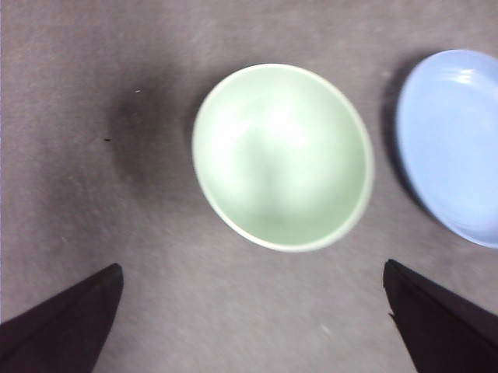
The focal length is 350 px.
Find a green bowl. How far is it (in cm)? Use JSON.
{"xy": [282, 156], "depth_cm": 31.1}
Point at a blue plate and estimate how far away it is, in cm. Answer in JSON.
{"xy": [458, 140], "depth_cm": 36.2}
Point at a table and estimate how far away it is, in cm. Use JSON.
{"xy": [94, 93], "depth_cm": 27.6}
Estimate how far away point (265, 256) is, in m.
0.291
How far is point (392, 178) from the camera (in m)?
0.338
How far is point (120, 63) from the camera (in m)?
0.287
